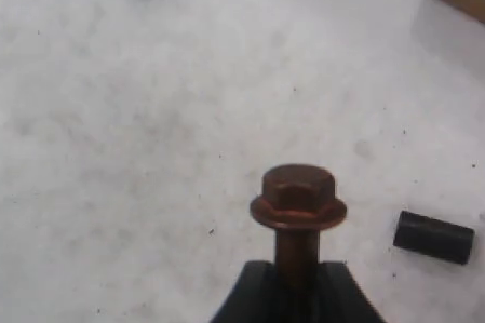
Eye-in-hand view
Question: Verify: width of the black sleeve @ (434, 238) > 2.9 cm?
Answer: No

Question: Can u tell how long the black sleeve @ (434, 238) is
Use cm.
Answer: ~3.3 cm

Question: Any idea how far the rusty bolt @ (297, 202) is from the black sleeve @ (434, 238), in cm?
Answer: ~15.1 cm

